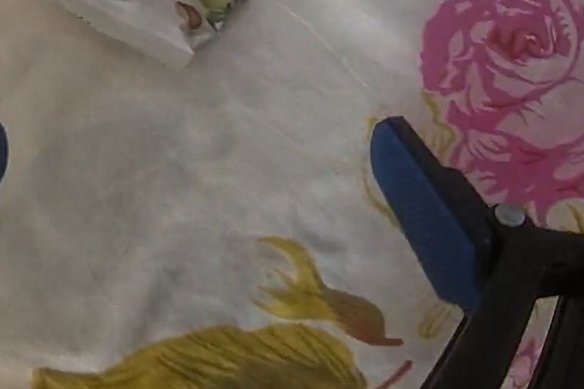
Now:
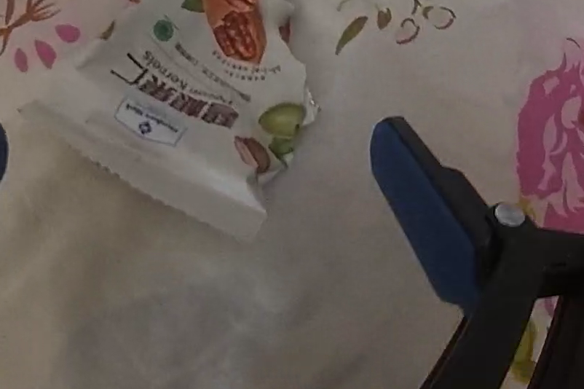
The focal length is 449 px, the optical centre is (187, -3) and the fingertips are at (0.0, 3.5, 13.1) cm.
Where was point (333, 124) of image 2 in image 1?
[259, 10]
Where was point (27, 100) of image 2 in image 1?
out of view
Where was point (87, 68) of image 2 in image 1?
out of view
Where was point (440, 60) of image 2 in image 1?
out of view
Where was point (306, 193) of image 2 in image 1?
[231, 54]
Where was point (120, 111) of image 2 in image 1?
out of view
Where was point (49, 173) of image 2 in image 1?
[39, 31]
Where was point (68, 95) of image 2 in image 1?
out of view
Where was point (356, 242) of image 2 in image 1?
[267, 99]
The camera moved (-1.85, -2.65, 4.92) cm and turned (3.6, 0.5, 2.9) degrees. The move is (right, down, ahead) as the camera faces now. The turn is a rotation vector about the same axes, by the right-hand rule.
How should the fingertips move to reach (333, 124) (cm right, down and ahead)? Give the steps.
In image 1: (259, 10)
Lens distortion: too large to triangulate
Estimated depth ≈ 13.7 cm
Right of the camera ≈ 4.8 cm
Down from the camera ≈ 4.1 cm
From the fingertips = (right, down, depth) - fingertips = (4.8, 4.1, 13.7) - (0.0, 3.5, 13.1) = (4.8, 0.6, 0.6) cm
Would the fingertips close on that exact spot? maybe
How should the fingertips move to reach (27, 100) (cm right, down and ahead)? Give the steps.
In image 1: out of view, so can't triangulate
Estimated depth ≈ 14.4 cm
Right of the camera ≈ -5.5 cm
Down from the camera ≈ 3.5 cm
From the fingertips = (right, down, depth) - fingertips = (-5.5, 3.5, 14.4) - (0.0, 3.5, 13.1) = (-5.5, 0.0, 1.3) cm
Would the fingertips close on that exact spot? no
